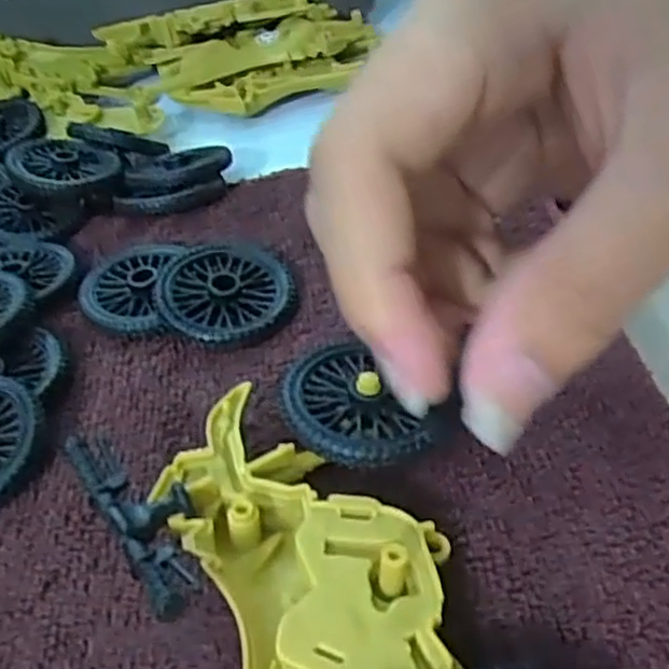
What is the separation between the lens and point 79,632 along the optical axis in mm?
143

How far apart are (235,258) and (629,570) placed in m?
0.135

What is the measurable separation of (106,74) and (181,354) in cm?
21.7

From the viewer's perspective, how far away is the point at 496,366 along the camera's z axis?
0.128m

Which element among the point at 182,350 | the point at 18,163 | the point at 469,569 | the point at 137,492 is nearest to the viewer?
the point at 469,569

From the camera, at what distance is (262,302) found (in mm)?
211

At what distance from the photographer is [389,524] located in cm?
14.6

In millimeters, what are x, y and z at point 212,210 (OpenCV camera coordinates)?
(-41, -42, 256)

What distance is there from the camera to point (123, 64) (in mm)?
369

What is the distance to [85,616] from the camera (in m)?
0.146

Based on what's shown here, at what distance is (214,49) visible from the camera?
0.339 metres

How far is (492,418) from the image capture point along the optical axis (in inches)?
5.01

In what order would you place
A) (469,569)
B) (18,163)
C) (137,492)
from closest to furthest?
(469,569) → (137,492) → (18,163)

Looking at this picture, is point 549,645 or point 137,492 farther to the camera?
point 137,492

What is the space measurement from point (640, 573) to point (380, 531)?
0.048m

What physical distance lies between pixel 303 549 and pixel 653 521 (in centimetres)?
6.8

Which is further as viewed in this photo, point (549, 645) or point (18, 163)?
point (18, 163)

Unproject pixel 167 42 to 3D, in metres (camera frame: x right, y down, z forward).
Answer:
(-0.079, -0.139, 0.361)

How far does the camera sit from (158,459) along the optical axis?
0.579 ft

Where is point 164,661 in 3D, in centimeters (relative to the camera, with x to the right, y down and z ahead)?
(-3.1, 5.9, 13.7)

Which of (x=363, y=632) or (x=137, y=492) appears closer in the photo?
(x=363, y=632)

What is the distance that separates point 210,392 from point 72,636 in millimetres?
67

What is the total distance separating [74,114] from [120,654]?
0.828ft
